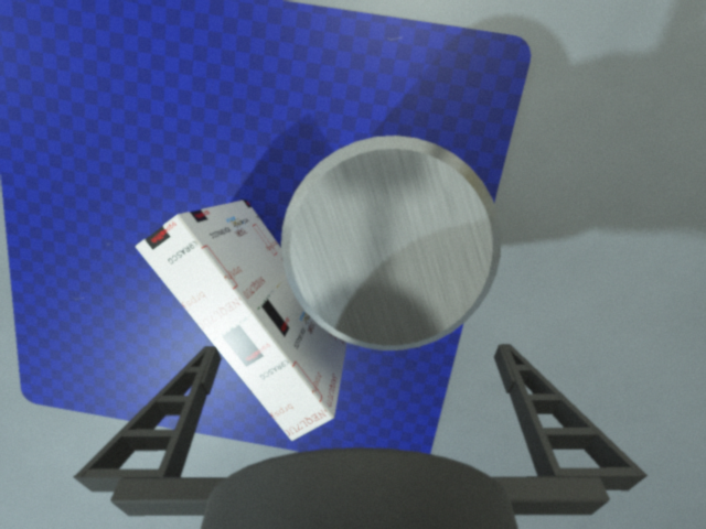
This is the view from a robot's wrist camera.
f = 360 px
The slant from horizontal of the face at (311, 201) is 1 deg.
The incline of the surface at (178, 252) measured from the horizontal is 0 deg.
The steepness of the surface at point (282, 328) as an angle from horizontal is 90 deg.
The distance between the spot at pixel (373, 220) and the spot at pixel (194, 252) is 8.2 cm.
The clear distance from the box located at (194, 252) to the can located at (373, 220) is 3.0 cm.
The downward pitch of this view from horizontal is 75 deg.
